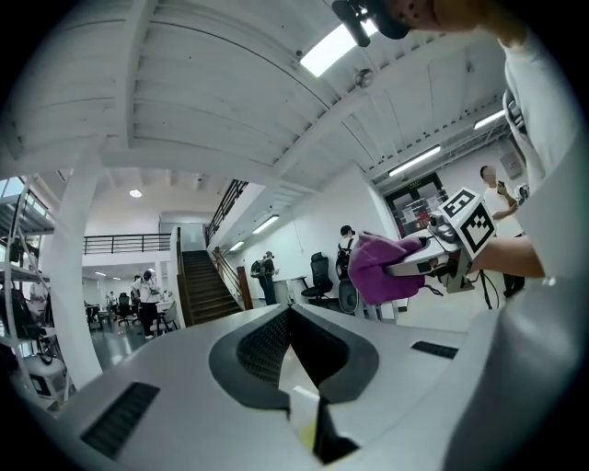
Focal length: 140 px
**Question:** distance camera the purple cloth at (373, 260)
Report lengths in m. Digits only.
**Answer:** 0.20

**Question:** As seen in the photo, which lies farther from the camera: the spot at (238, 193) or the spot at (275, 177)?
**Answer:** spot at (238, 193)

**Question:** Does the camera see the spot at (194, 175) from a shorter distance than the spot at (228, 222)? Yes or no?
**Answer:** No

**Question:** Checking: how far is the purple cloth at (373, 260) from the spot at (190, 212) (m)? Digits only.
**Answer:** 8.20

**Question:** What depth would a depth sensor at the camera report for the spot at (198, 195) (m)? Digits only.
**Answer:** 6.48

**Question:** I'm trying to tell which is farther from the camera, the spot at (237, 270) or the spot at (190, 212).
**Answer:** spot at (190, 212)

